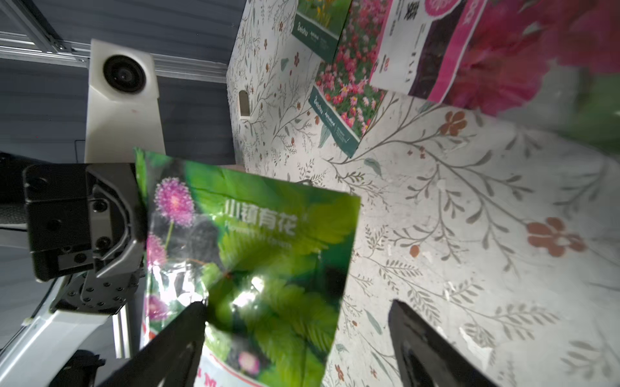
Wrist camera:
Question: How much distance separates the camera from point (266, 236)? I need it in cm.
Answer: It's about 7.2cm away.

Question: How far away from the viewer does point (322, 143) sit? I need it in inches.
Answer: I'd estimate 10.9in.

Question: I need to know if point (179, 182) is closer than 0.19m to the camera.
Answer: Yes

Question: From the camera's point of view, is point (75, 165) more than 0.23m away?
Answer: No

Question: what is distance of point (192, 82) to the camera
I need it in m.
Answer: Looks like 0.750m.

